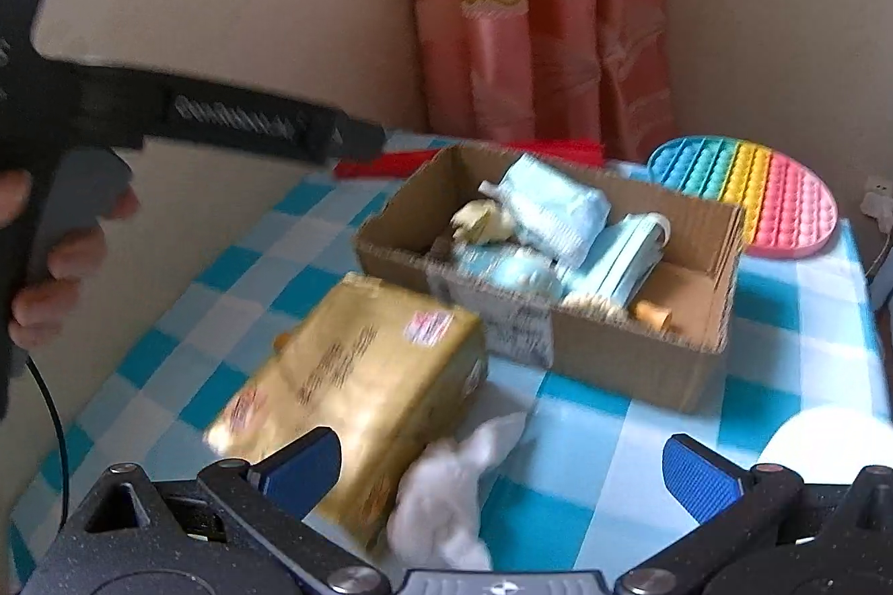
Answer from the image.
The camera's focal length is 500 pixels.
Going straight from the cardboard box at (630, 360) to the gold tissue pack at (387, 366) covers 129 millimeters.
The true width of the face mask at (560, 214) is 54 millimeters.
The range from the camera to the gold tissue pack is 242 millimeters.
